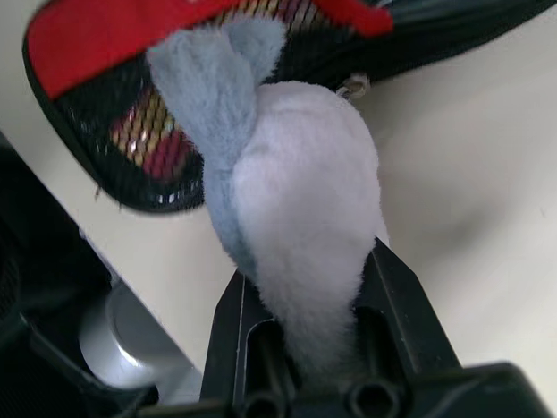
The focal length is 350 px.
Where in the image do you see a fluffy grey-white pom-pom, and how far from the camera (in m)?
[297, 218], 0.062 m

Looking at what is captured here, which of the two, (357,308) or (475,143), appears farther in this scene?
(475,143)

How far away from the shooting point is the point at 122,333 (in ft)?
0.876

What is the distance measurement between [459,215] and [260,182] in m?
0.117

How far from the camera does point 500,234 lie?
145mm

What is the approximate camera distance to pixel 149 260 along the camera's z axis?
166mm

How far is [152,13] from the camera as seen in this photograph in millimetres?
135

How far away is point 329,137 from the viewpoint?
6.6 cm

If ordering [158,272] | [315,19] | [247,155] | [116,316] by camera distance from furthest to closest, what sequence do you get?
[116,316] → [158,272] → [315,19] → [247,155]

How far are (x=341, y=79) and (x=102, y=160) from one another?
0.097 meters

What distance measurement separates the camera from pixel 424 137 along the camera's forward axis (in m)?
0.149

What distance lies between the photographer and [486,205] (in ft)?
0.481

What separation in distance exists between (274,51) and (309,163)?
23 mm

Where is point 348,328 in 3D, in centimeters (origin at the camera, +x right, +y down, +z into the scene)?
(1.3, 2.2, 6.4)

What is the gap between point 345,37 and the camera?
0.414 ft

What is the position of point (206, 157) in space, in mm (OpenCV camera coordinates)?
(-13, -9, 63)

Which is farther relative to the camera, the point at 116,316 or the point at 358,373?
the point at 116,316
